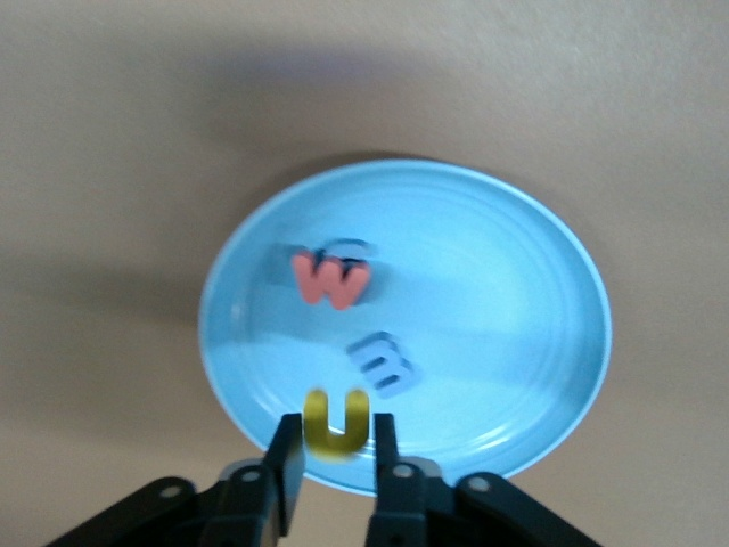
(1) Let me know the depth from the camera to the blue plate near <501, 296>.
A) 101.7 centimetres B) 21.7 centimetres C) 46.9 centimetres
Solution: B)
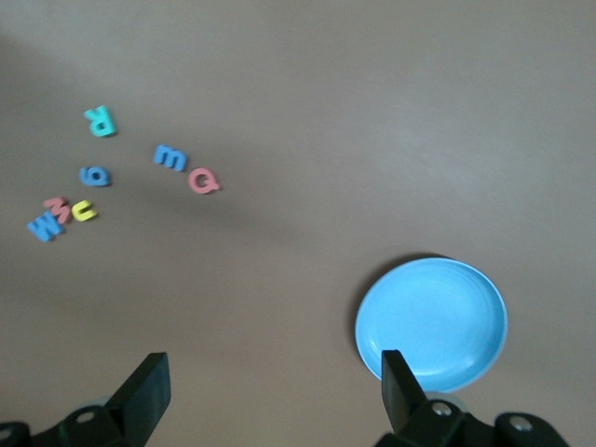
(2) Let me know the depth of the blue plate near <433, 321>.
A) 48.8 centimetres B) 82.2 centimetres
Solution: A)
